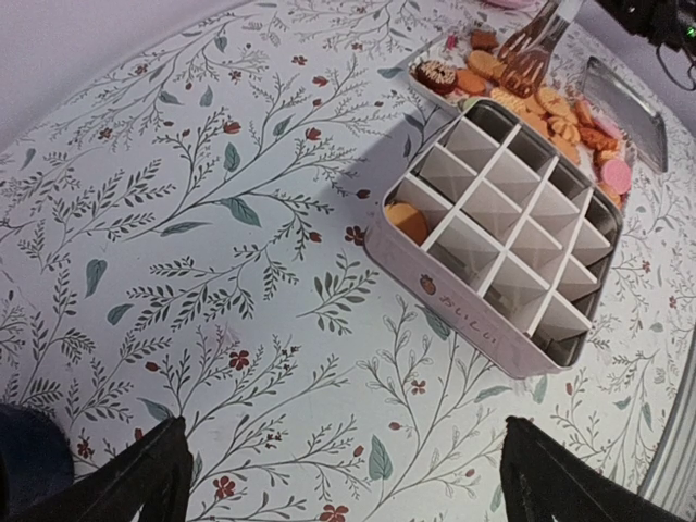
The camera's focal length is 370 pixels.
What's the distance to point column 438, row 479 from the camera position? 227 millimeters.
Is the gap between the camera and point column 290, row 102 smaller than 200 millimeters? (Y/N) N.
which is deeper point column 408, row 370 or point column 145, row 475 Point column 408, row 370.
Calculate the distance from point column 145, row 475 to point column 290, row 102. 330 millimeters.
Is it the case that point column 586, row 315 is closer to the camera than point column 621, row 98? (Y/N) Y.
